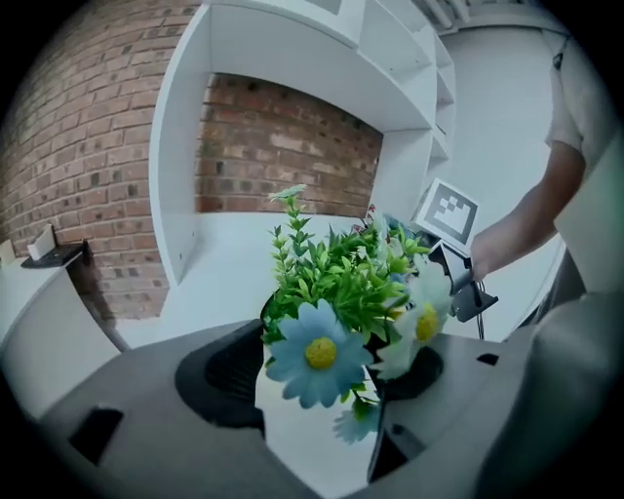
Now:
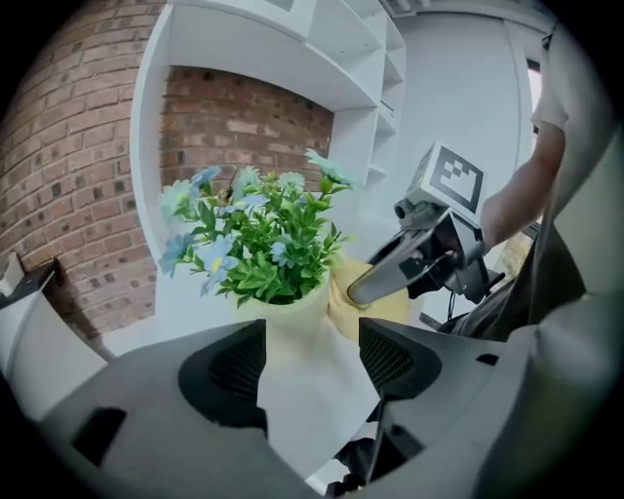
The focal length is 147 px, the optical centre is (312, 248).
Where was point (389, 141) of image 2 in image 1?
[440, 168]
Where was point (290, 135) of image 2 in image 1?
[335, 155]
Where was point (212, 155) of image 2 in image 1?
[252, 169]
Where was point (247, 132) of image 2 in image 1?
[290, 148]
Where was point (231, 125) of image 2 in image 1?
[274, 139]
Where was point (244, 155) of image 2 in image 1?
[285, 172]
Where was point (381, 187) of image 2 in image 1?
hidden
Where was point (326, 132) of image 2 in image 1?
[373, 154]
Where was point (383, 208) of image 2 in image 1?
hidden
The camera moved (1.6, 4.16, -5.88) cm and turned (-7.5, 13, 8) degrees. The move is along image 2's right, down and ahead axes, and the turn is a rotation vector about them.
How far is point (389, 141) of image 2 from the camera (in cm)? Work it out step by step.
Same point in image 1: (440, 168)
Lens distortion: too large to triangulate
Depth ~ 65.4 cm
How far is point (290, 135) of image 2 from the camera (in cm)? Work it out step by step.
Same point in image 1: (335, 155)
Lens distortion: too large to triangulate
Depth ~ 57.1 cm
